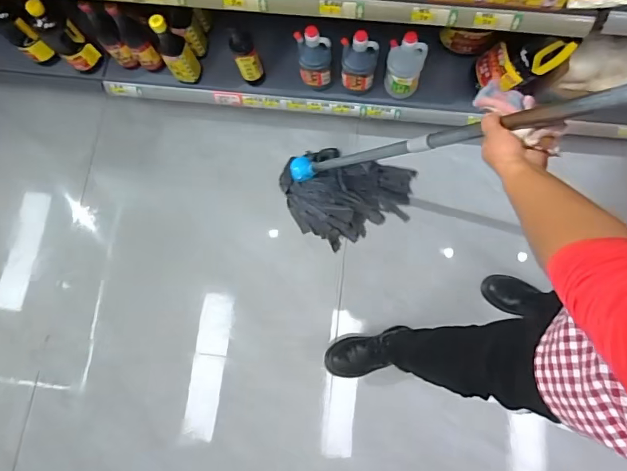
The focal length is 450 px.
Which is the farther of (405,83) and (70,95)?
(70,95)

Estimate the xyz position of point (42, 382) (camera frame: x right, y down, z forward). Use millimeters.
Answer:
(-735, 393, 1299)

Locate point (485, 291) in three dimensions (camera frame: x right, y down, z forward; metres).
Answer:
(0.471, 0.151, 1.218)

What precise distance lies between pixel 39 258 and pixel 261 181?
0.691 meters

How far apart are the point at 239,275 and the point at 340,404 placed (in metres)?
0.432

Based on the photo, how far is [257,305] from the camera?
1239 millimetres

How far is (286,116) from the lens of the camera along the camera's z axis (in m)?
1.313

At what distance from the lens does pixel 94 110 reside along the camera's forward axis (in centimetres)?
148.5

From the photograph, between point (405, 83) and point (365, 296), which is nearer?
point (405, 83)

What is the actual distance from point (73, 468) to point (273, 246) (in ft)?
2.500

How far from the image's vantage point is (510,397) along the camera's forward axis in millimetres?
700

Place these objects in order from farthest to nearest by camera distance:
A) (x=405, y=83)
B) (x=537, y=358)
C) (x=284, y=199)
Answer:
(x=284, y=199) → (x=405, y=83) → (x=537, y=358)

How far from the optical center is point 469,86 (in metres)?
1.160

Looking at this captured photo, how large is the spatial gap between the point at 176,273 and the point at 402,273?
0.641m

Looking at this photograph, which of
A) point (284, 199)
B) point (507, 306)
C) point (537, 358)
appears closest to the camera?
point (537, 358)

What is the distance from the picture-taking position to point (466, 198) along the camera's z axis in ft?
4.151

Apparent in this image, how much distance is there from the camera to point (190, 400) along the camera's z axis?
1.255 m

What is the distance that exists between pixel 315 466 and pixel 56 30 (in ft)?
4.139

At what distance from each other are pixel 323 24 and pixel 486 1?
35.7cm

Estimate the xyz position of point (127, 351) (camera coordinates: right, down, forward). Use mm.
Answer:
(-509, 315, 1300)

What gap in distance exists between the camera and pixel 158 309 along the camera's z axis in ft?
4.270

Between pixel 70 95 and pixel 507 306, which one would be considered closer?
pixel 507 306

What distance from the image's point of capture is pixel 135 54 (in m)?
1.145
